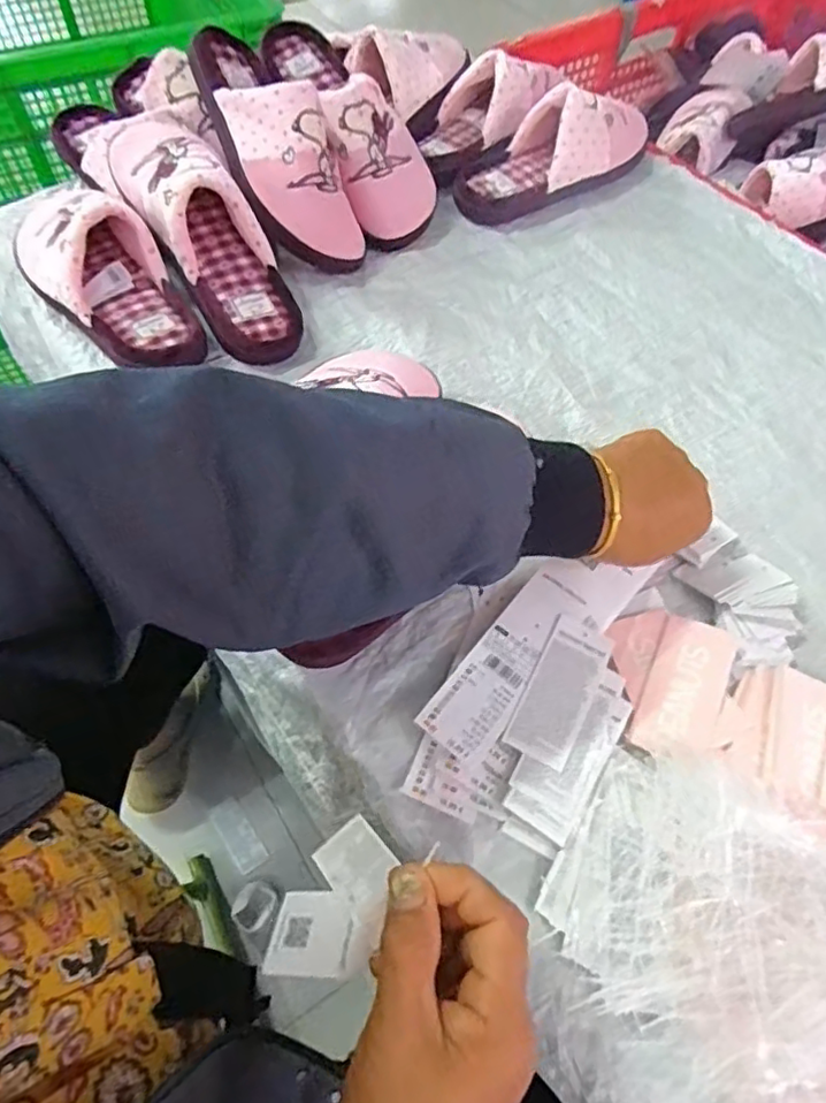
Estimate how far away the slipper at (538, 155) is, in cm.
69.2
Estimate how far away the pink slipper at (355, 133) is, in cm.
63.9
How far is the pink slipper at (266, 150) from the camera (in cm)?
60.3
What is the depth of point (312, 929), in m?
0.370
